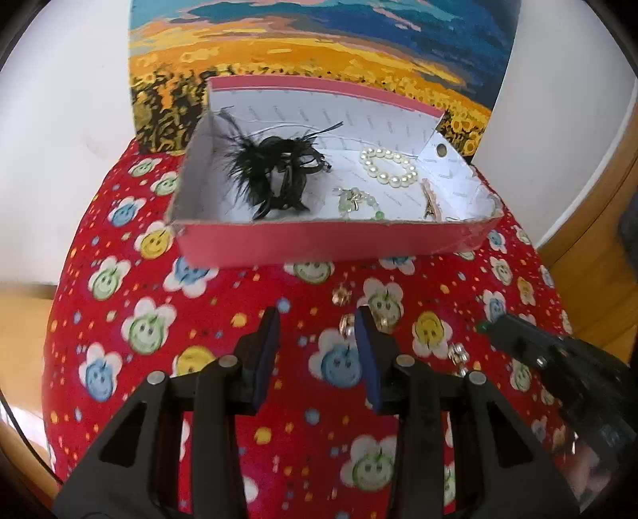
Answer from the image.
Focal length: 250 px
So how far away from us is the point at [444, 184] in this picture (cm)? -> 26.9cm
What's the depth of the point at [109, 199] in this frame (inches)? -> 7.1in
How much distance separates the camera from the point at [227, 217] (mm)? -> 186mm
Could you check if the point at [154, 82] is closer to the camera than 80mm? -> No
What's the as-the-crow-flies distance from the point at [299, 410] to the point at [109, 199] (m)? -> 0.256m
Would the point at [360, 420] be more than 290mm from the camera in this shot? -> No
